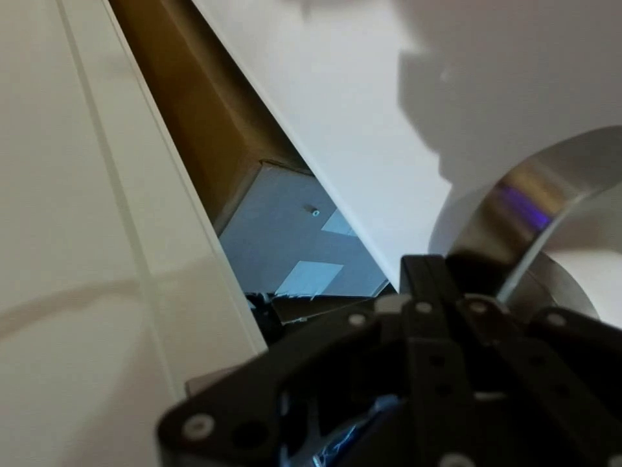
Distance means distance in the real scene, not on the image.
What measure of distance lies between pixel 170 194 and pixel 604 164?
0.259 m

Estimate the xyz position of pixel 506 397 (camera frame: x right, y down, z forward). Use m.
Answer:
(0.039, 0.033, 0.094)

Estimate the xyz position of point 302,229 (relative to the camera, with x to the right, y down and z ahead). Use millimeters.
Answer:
(-9, -4, 484)

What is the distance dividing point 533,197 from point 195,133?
37.8 centimetres

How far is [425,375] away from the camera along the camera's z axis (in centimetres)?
9.1

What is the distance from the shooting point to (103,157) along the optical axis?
32.7cm

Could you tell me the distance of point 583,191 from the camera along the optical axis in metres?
0.138

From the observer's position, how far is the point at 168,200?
321mm

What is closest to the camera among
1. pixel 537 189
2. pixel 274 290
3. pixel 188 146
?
pixel 537 189

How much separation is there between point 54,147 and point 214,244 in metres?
0.123

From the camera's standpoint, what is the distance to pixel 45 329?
228 mm

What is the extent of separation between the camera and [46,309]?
235mm

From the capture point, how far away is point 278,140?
44.2 cm

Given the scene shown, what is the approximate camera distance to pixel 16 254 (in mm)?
253

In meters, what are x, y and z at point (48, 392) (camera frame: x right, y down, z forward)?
(-0.111, 0.067, 0.208)

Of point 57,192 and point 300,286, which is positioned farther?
point 300,286

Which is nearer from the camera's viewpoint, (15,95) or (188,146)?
(15,95)

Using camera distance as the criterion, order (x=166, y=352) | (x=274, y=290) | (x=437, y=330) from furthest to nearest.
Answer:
(x=274, y=290) → (x=166, y=352) → (x=437, y=330)

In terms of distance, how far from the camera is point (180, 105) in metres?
0.489

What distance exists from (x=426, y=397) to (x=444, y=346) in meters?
0.018

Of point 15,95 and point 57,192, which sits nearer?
point 57,192

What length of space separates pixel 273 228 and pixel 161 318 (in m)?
0.224

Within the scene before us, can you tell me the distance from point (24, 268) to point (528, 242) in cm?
23.7
